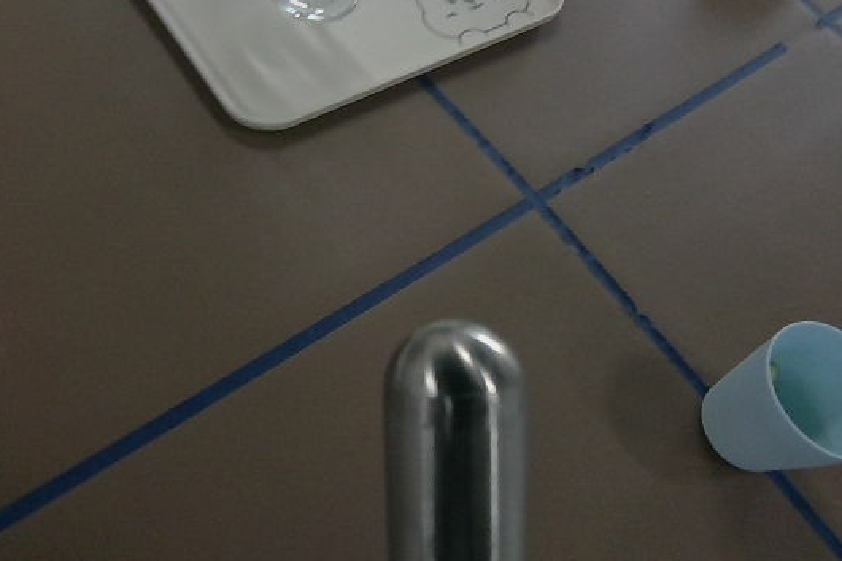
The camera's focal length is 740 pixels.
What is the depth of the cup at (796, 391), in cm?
39.8
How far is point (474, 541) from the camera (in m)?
0.100
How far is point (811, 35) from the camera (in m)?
0.607
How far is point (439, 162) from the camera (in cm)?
48.6
